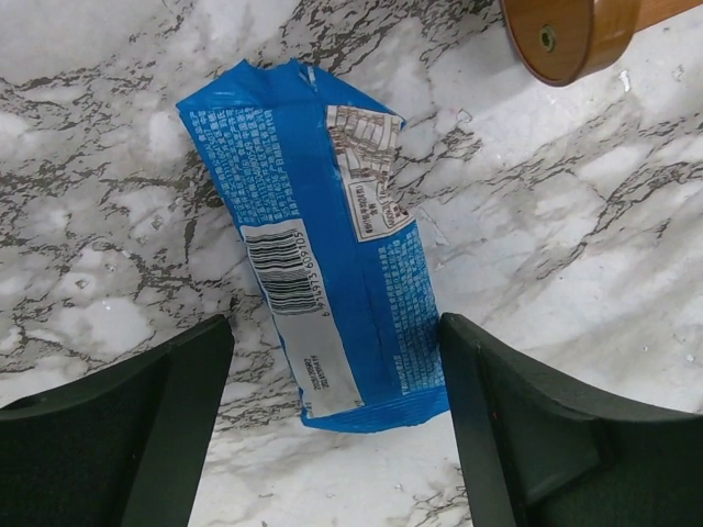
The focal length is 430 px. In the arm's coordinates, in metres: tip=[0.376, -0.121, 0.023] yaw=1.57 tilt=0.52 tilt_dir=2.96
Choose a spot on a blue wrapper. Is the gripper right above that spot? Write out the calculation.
Blue wrapper: at (297, 147)
Going straight down, the gripper lands at: (334, 322)
Error right in the image ~ -0.009 m
Error up in the image ~ 0.061 m
Image right, in the arm's axes = (cos(yaw), sin(yaw)) = (cos(1.57), sin(1.57)) = (0.001, 1.000)
Image up, in the arm's axes = (-sin(yaw), cos(yaw)) = (-1.000, 0.001)
Move = error right * image right + error up * image up = -0.009 * (0.001, 1.000) + 0.061 * (-1.000, 0.001) = (-0.061, -0.009) m
Target = tip + move = (0.376, -0.121) + (-0.061, -0.009) = (0.315, -0.130) m
Length of the move = sqrt((-0.061)**2 + (-0.009)**2) = 0.062 m
Lined up (within 0.02 m)? 0.062 >= 0.02, so no
